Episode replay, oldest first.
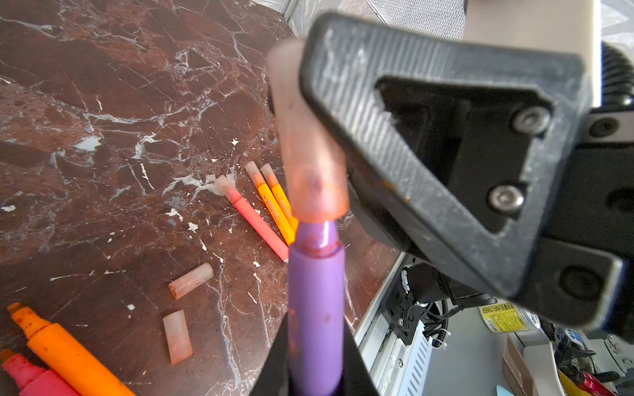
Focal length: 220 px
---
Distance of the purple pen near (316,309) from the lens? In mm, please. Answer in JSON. {"result_mm": 52}
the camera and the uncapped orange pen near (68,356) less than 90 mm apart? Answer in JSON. {"result": false}
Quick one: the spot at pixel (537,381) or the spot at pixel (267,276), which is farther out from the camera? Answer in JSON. {"result": "spot at pixel (537,381)"}
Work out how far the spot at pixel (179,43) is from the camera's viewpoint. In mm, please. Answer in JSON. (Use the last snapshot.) {"result_mm": 361}
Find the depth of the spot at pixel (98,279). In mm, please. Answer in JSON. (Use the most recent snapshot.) {"result_mm": 183}
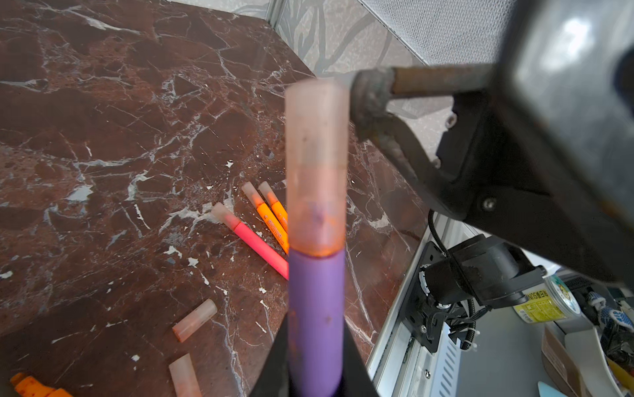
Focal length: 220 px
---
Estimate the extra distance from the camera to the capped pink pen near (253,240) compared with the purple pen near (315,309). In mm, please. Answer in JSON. {"result_mm": 221}
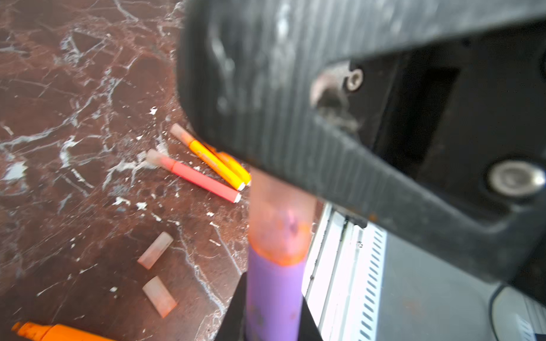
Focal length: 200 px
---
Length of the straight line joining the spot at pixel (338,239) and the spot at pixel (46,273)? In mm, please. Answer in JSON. {"result_mm": 353}
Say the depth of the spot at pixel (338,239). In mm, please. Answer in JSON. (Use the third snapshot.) {"result_mm": 331}
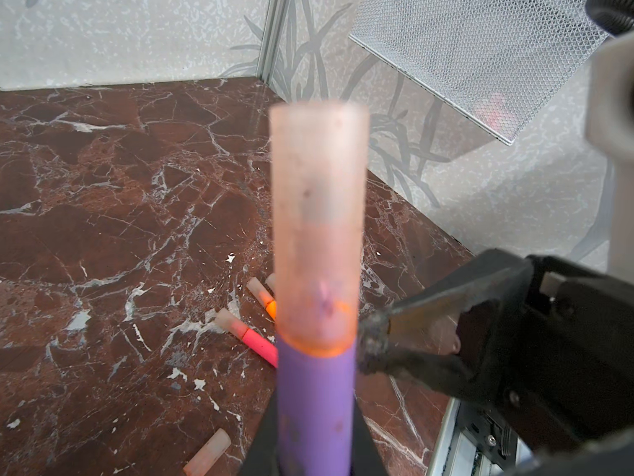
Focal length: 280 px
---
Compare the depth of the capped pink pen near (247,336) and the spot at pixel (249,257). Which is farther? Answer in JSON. {"result": "spot at pixel (249,257)"}
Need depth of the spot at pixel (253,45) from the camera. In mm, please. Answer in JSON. {"result_mm": 724}
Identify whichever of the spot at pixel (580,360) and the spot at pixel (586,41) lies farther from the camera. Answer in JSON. {"result": "spot at pixel (586,41)"}
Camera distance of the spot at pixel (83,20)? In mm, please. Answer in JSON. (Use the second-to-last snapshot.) {"result_mm": 326}
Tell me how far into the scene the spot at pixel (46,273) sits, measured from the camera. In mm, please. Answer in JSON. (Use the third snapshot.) {"result_mm": 182}
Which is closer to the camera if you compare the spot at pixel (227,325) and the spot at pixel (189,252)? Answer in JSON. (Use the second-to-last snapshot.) {"result": "spot at pixel (227,325)"}
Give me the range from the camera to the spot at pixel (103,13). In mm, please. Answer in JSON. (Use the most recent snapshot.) {"result_mm": 463}
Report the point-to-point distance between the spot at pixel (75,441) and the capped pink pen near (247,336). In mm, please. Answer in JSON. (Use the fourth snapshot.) {"result_mm": 146}
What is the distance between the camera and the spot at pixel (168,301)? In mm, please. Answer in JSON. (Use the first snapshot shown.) {"result_mm": 203}
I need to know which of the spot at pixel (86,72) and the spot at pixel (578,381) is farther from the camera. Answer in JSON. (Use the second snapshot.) {"result": "spot at pixel (578,381)"}
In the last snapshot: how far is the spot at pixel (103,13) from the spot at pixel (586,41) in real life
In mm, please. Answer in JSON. {"result_mm": 739}
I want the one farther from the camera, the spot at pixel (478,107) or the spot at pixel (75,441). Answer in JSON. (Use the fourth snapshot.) {"result": "spot at pixel (478,107)"}
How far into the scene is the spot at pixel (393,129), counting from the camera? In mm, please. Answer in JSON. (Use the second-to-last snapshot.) {"result_mm": 64}
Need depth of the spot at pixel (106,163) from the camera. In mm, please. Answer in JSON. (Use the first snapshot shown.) {"result_mm": 224}
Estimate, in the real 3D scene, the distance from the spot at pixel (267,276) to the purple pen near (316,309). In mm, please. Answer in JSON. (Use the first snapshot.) {"result_mm": 233}
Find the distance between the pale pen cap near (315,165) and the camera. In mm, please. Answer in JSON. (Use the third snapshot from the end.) {"result_mm": 48}
